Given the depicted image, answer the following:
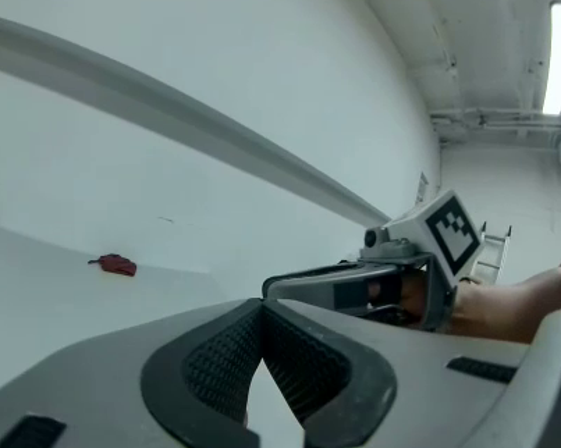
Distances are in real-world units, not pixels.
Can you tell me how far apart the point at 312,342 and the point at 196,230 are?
79.5 centimetres

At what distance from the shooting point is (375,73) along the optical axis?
44.87 inches

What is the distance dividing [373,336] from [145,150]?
2.489 ft

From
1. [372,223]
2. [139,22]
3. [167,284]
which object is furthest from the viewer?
[372,223]

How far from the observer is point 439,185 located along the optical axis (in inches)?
103.52

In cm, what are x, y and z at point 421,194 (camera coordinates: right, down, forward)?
(153.4, -29.2, 209.6)

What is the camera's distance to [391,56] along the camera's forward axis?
1.272 m

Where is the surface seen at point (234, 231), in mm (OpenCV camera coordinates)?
(-197, 35, 895)

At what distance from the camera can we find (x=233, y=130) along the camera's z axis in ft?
2.325

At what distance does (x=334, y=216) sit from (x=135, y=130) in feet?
3.624

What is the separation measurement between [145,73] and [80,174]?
0.396 m

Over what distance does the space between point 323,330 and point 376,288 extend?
0.332ft

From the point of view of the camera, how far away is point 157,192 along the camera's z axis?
65.8cm

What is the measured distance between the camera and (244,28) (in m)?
0.579

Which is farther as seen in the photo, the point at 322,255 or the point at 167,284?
the point at 322,255

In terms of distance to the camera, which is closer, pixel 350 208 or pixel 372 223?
pixel 350 208

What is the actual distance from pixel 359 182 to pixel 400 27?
4.294 ft

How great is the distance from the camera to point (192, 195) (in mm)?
736

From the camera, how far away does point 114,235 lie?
619 mm

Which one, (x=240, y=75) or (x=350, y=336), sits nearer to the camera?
(x=350, y=336)

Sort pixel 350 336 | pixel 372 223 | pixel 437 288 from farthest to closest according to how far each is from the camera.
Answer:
pixel 372 223 > pixel 437 288 > pixel 350 336

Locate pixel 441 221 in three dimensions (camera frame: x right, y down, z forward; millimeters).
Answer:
(132, 1, 153)

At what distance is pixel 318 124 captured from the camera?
0.888m
